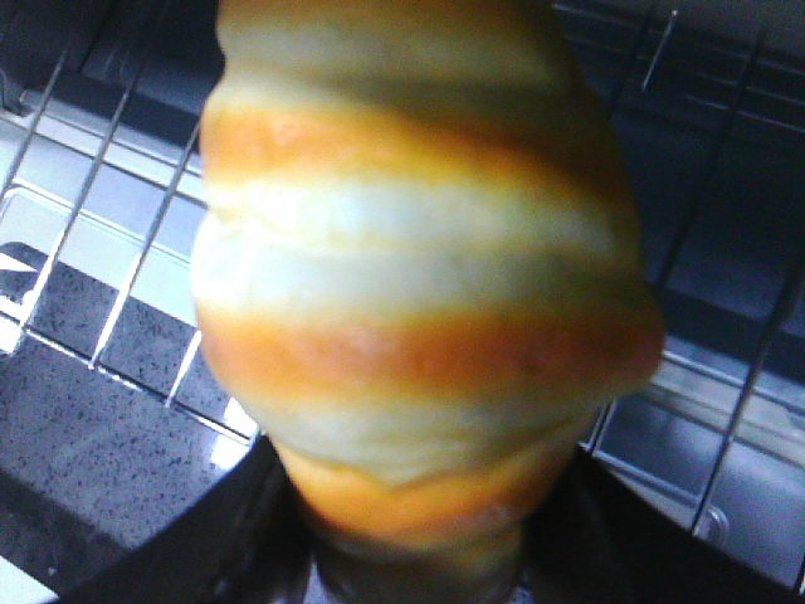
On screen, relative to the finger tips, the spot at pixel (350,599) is lower.
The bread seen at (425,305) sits 6.1 cm from the gripper's fingertips.
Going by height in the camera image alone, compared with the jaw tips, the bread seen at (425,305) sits higher.
